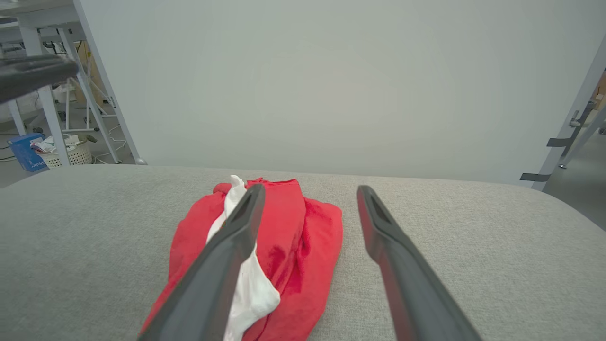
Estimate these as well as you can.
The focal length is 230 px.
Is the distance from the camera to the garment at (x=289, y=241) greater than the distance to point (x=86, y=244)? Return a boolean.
False

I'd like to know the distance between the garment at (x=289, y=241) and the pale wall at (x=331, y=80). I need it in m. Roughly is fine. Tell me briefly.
The distance of the garment at (x=289, y=241) from the pale wall at (x=331, y=80) is about 0.44 m.

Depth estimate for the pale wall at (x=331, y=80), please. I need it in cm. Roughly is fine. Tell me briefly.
The z-distance from the camera to the pale wall at (x=331, y=80) is 54 cm.

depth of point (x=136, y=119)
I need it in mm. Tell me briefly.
The camera sees point (x=136, y=119) at a depth of 718 mm.

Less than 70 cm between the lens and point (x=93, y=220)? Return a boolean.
True

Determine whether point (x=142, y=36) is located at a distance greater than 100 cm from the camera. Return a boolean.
False

